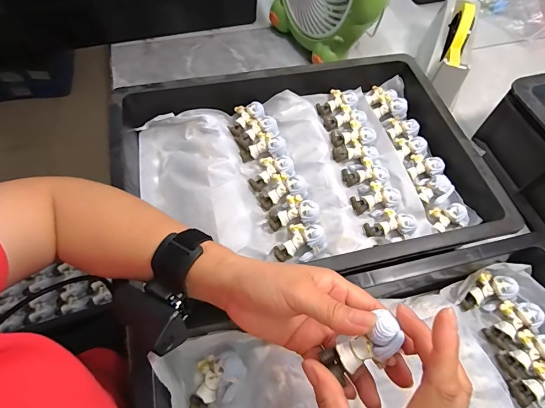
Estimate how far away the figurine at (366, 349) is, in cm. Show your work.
Opposite edges: (330, 371), (397, 320)
True span ~ 6.1 cm
Apparent span = sqrt((397 - 330)**2 + (371 - 320)**2) = 84 px
Focal length ~ 340 px
Depth = focal length * true span / apparent span = 340 * 6.1 / 84 = 24.7 cm
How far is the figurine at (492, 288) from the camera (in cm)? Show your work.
Opposite edges: (459, 304), (518, 290)
True span ~ 7.3 cm
Apparent span = sqrt((518 - 459)**2 + (304 - 290)**2) = 61 px
Depth = focal length * true span / apparent span = 340 * 7.3 / 61 = 40.7 cm
